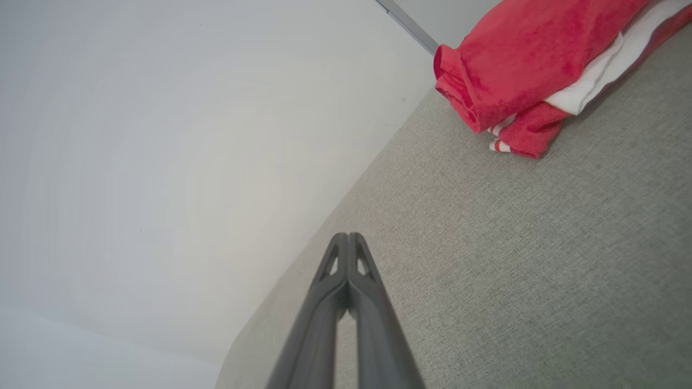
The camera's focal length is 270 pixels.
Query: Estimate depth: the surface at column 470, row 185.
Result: 22.0 centimetres
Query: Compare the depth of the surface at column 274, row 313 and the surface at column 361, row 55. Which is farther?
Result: The surface at column 361, row 55
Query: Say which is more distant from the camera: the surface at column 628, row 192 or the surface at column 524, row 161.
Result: The surface at column 524, row 161
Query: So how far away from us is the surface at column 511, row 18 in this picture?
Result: 19.9 centimetres
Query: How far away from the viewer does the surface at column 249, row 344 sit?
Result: 50.6 centimetres
